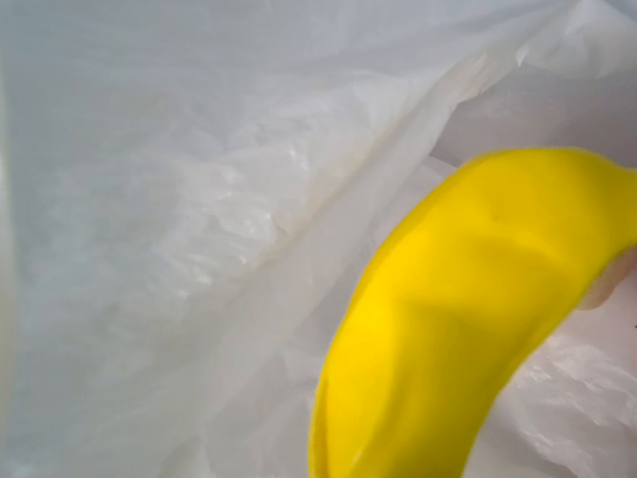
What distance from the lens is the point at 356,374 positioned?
0.077 metres

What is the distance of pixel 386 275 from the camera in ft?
0.255

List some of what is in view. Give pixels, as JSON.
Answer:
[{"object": "yellow banana", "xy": [449, 330]}]

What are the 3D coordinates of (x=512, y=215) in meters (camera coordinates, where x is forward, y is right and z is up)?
(0.075, 0.037, 0.004)

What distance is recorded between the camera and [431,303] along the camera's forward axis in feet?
0.247

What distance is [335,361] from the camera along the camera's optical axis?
0.260ft

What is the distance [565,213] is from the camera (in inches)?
2.91

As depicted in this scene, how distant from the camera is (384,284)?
3.05 inches

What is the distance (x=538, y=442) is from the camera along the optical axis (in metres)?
0.208

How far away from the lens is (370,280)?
7.9 centimetres
